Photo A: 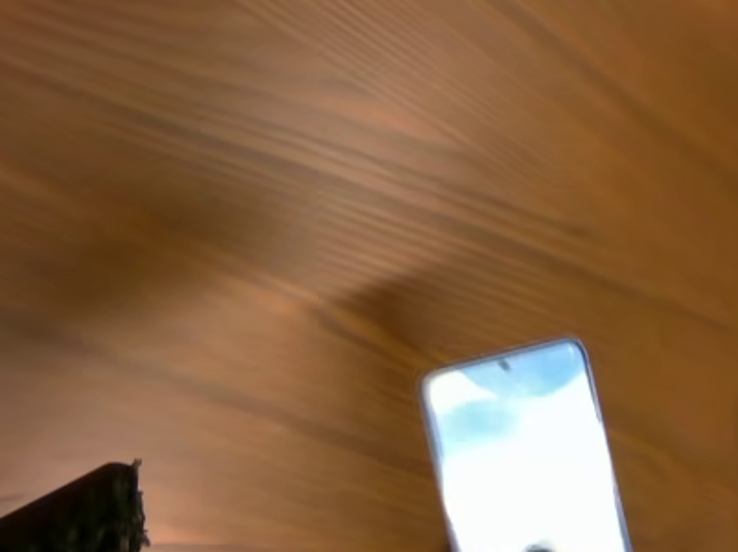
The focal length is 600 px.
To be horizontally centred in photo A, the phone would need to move left.
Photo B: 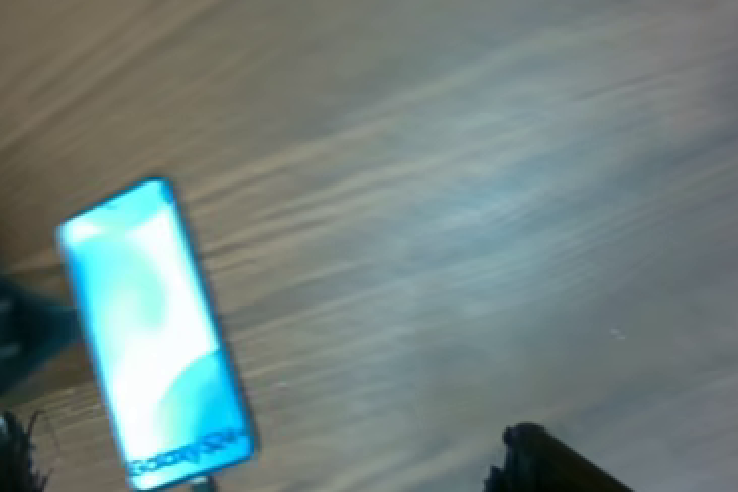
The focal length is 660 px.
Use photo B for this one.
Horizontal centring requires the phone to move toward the right.
